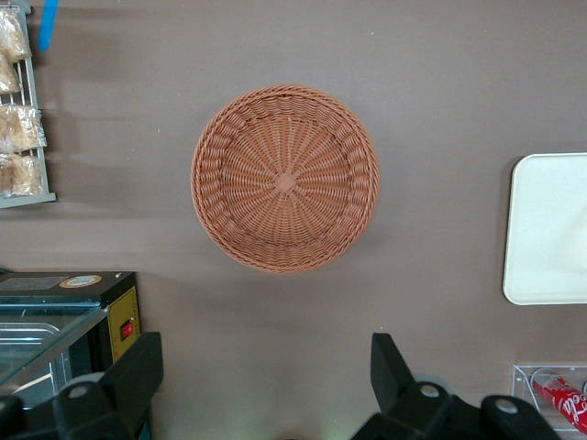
Q1. I'd like to know the distance between the point at (129, 222) and the point at (122, 315). [cm]
A1. 16.1 centimeters

Q2. How far is the tray at pixel (550, 230) from me, looking through this camera? [cm]
A2. 61.3 centimeters

Q3. Checking: how far is the point at (85, 245) from my camera right now? [cm]
A3. 63.8 centimeters

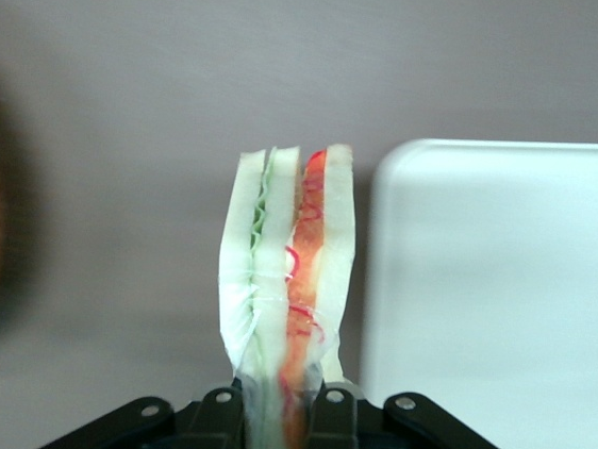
Q4. I'd like to know the distance between the sandwich at pixel (285, 301) and the tray at pixel (514, 301). [cm]
A4. 22.6 centimeters

Q5. How far is the sandwich at pixel (285, 301) from me, looking through this camera? [cm]
A5. 13.7 centimeters

Q6. Checking: how far is the tray at pixel (514, 301) from my camera right now? [cm]
A6. 29.2 centimeters

